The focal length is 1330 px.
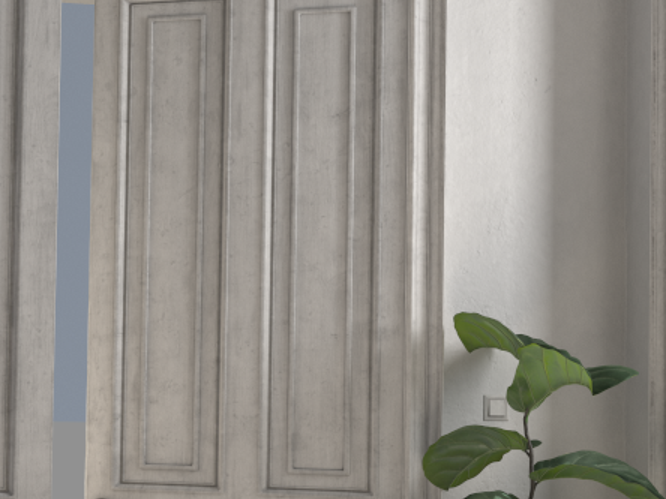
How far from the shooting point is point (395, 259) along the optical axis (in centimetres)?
416

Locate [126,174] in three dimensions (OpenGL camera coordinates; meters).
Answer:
(-0.68, 0.25, -4.36)

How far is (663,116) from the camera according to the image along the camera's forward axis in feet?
13.4

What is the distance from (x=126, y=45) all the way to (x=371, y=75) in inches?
32.3

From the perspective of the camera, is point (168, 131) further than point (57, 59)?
Yes

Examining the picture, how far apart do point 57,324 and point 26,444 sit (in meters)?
41.4

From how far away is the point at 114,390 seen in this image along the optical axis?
427cm

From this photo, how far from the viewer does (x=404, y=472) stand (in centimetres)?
408

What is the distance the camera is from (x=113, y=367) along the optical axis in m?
4.28

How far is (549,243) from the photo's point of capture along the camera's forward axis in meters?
4.26

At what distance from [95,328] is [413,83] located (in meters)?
1.29

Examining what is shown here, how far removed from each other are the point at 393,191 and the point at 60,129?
40.6 m

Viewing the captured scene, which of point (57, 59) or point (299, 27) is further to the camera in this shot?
point (299, 27)

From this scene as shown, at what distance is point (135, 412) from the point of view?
4.27m

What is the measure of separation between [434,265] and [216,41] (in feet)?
3.36

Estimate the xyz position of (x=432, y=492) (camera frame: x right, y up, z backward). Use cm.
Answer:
(30, -74, -406)

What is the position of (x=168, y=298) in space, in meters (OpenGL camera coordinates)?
(-0.53, -0.16, -4.30)

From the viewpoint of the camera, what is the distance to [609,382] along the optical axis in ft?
11.4

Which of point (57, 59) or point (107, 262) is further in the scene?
point (107, 262)

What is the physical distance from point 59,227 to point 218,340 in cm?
4099

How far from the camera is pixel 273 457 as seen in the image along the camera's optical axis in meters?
4.18
